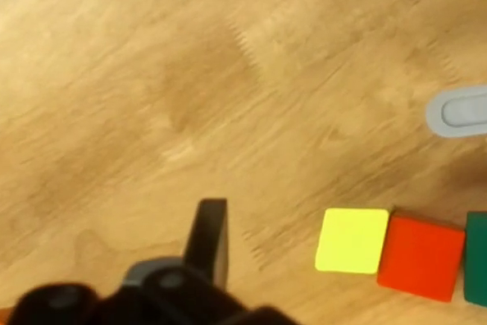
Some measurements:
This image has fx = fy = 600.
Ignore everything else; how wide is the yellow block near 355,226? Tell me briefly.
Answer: About 2.9 cm across.
